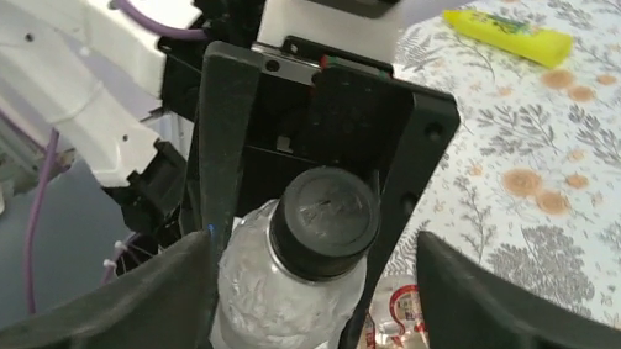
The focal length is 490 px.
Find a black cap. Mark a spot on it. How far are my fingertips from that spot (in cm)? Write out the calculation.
Where the fingertips would meet: at (311, 243), depth: about 14.9 cm
Black cap: at (325, 218), depth: about 13.6 cm
Ahead = object depth - fingertip depth = 13.6 - 14.9 = -1.3 cm
Right of the fingertips: about 0.4 cm
Down from the fingertips: about -0.8 cm
Total distance = sqrt(ahead^2 + right^2 + down^2) = sqrt((-1.3)^2 + 0.4^2 + (-0.8)^2) = 1.6 cm
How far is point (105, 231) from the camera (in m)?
0.675
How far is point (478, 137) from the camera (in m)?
0.594
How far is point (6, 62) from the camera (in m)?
0.402
